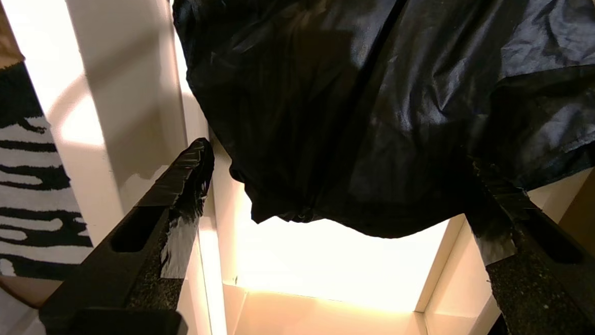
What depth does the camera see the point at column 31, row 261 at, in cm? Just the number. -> 77.3
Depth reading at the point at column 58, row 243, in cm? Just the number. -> 73.3
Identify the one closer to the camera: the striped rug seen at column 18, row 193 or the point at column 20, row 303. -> striped rug seen at column 18, row 193
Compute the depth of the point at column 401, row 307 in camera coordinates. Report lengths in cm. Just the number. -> 30.3
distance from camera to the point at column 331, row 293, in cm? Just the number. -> 30.0
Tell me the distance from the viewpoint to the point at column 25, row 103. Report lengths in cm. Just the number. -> 56.0
